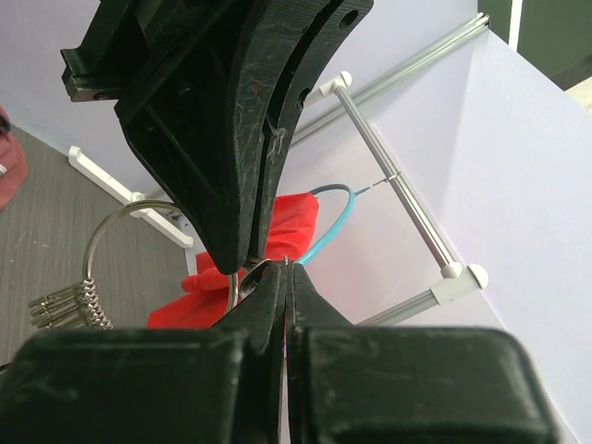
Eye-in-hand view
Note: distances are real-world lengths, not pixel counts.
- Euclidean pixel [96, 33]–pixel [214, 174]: 62 mm
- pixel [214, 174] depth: 147 mm
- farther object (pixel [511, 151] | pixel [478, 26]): Pixel [478, 26]
